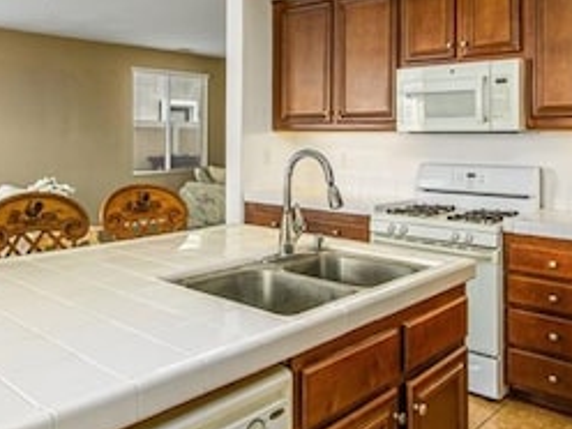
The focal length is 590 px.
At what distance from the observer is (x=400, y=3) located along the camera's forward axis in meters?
3.54

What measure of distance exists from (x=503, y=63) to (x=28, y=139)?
5422mm

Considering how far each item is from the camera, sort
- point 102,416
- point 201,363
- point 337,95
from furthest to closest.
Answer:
point 337,95 > point 201,363 > point 102,416

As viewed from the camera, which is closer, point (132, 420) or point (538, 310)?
point (132, 420)

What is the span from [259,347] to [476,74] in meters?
2.49

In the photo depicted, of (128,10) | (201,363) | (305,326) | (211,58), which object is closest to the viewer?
(201,363)

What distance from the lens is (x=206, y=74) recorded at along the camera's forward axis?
8.53m

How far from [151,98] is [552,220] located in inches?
240

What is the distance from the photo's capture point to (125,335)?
122 cm

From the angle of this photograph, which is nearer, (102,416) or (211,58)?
(102,416)

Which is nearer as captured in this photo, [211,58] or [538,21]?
[538,21]

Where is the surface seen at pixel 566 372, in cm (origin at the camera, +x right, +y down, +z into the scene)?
(129, 71, 294)

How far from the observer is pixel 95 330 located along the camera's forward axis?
1.24 metres

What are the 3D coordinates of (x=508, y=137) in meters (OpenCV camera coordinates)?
(1.29, -0.47, 3.53)

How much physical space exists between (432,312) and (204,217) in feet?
17.1

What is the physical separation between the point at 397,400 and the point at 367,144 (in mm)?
2699

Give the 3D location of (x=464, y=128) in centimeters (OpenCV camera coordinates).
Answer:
(96, -49, 327)

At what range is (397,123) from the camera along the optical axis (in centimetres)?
354

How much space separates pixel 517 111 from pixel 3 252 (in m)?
2.52

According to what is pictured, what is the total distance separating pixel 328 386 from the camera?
140 cm

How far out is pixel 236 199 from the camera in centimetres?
415

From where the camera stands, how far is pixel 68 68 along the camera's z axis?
6875mm

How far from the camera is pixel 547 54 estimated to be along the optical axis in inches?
119
